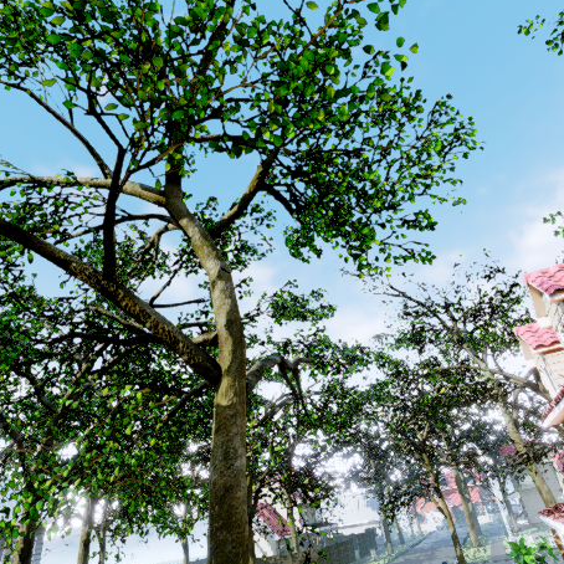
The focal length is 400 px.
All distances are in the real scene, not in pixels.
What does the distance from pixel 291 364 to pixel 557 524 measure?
8.47 m

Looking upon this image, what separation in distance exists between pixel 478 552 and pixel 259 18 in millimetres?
49472

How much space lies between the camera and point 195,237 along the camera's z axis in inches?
261

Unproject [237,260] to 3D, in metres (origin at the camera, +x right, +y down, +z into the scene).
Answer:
(-1.62, -0.89, 14.55)

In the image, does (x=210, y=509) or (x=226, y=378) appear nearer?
(x=210, y=509)

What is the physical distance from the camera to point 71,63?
7.54 metres

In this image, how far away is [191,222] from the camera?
6710 mm

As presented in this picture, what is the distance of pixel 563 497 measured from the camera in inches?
2100

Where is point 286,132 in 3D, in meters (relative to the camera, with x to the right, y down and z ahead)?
(0.04, -1.41, 3.59)

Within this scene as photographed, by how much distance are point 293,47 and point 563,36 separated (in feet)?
33.6

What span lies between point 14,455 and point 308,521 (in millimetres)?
43456

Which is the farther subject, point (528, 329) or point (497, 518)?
point (497, 518)

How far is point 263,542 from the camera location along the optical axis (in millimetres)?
45022

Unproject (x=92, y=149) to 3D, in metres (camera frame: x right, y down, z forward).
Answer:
(-4.03, -2.86, 8.26)

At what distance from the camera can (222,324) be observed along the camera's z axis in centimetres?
586

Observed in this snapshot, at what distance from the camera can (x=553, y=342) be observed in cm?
1432

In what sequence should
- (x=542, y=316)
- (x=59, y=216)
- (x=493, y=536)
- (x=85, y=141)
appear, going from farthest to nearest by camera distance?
(x=493, y=536), (x=542, y=316), (x=85, y=141), (x=59, y=216)

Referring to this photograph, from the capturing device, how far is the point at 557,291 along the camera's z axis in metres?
10.4

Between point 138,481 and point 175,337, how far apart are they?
8275 mm

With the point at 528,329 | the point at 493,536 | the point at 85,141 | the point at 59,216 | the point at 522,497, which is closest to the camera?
the point at 59,216

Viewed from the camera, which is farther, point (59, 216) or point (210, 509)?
point (59, 216)

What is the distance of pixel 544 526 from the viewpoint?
173 feet

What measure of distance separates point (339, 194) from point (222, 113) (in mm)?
4272
